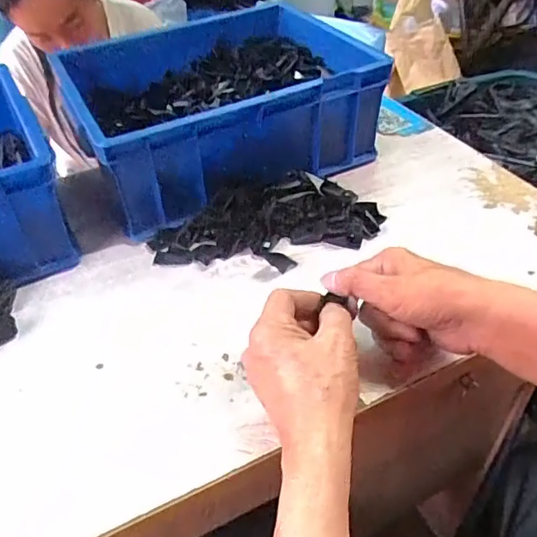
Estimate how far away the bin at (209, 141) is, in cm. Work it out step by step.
Opposite edges: (94, 156), (387, 55)
Real size: about 39.2 cm
Size in pixels = sqrt((387 - 94)^2 + (156 - 55)^2) = 310 px
Focal length: about 520 px
Depth = focal length * real size / size in pixels = 520 * 39.2 / 310 = 65.8 cm
